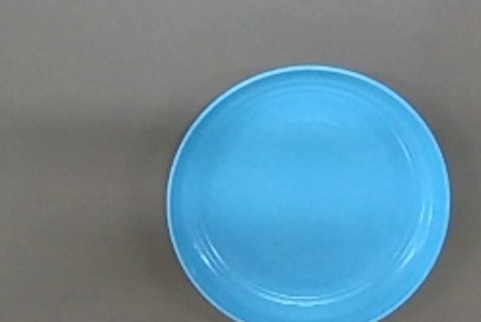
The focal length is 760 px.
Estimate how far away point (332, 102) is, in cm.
52.7
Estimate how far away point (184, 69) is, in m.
0.53
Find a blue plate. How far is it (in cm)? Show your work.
Position in the image: (308, 182)
Edge pixels: (168, 202), (448, 202)
Apparent size = 448 - 168 = 280 px
Real size ≈ 19.5 cm
Distance = focal length * real size / apparent size = 760 * 19.5 / 280 = 52.9 cm
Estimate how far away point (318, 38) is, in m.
0.53
